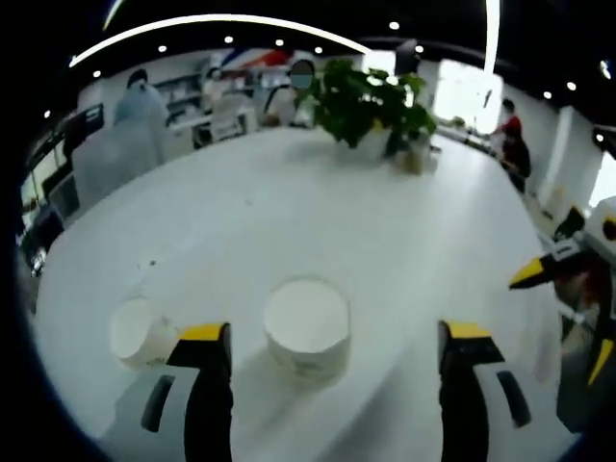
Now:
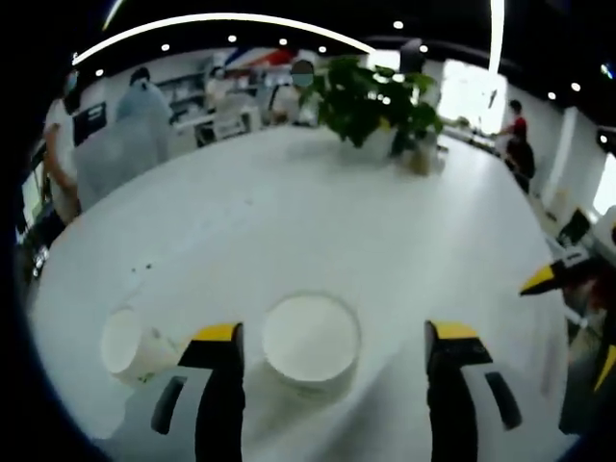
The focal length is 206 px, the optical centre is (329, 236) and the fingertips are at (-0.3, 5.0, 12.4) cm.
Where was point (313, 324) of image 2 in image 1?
[313, 306]
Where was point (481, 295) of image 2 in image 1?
[476, 292]
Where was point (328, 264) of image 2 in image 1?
[325, 260]
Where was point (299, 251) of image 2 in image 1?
[297, 248]
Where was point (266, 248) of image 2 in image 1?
[265, 245]
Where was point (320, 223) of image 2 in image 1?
[317, 221]
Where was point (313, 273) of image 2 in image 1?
[310, 268]
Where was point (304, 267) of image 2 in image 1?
[301, 262]
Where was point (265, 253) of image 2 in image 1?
[264, 250]
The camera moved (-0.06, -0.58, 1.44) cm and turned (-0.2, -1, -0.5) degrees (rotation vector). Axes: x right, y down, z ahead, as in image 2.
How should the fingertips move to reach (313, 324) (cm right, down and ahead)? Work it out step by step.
Match in image 1: (313, 306)
Lens distortion: too large to triangulate
Depth by eye ~ 10.0 cm
Right of the camera ~ -0.9 cm
Down from the camera ~ 4.5 cm
From the fingertips = (right, down, depth) - fingertips = (-0.9, 4.5, 10.0) - (-0.3, 5.0, 12.4) = (-0.6, -0.5, -2.4) cm
Would closing now pinch that exact spot? yes
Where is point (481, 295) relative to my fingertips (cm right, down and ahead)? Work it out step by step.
Match in image 1: (476, 292)
Lens distortion: too large to triangulate
Depth by eye ~ 20.4 cm
Right of the camera ~ 19.7 cm
Down from the camera ~ 7.7 cm
From the fingertips = (right, down, depth) - fingertips = (19.7, 7.7, 20.4) - (-0.3, 5.0, 12.4) = (20.0, 2.7, 8.0) cm
Would closing now pinch that exact spot? no
